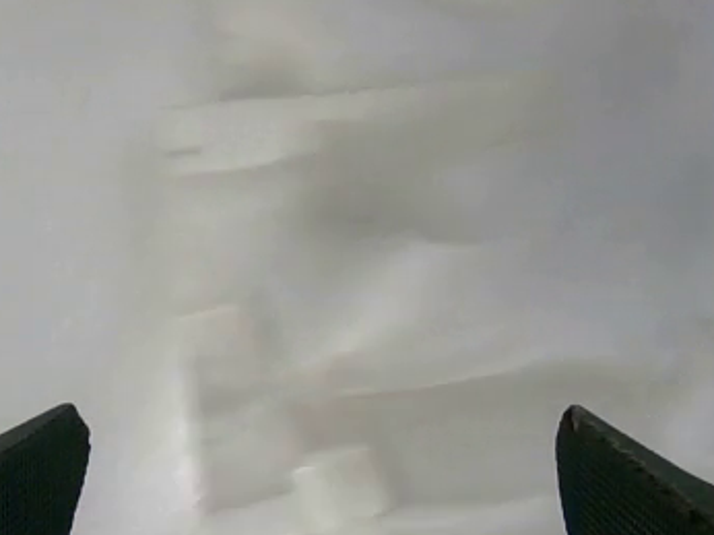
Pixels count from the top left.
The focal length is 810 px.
**what depth is the spot at (655, 77) at
A. 31 in
B. 12 in
C. 19 in
D. 7 in**
B

**Please report the distance between the lens and the spot at (388, 153).
A. 24 in
B. 12 in**
B

**Work out how far the spot at (422, 350) is from the spot at (38, 250).
A. 6 in
B. 3 in**
A

**the depth at the spot at (368, 79)?
A. 12 in
B. 8 in**
A

